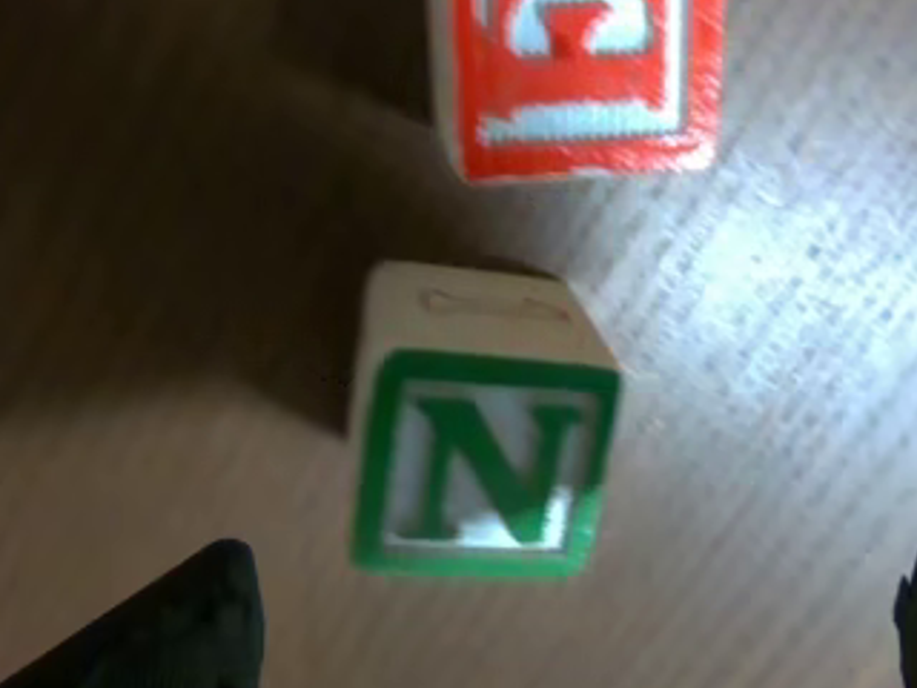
Estimate the distance between the camera and the small wooden cube at (488, 382). In m, please.
approx. 0.106m
Planning a pinch grasp on the small wooden cube at (488, 382): how wide is it, in m?
approx. 0.030m
